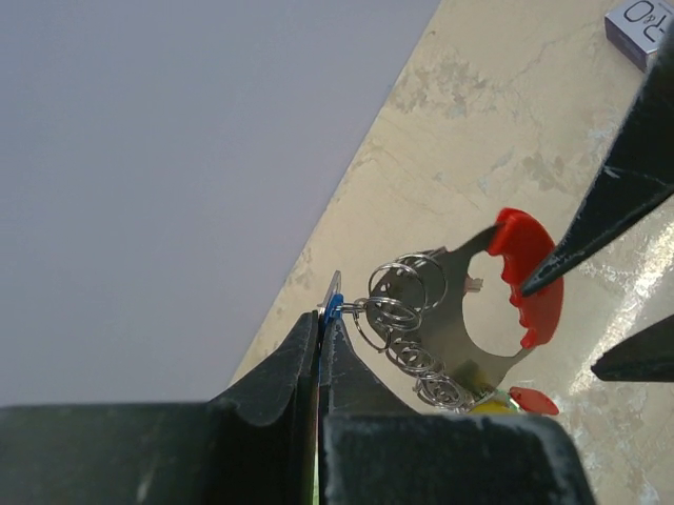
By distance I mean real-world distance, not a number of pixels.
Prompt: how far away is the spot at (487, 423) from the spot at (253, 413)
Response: Approx. 0.045 meters

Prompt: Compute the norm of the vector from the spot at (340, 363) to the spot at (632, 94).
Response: Approx. 0.565 meters

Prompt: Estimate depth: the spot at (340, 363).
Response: Approx. 0.099 meters

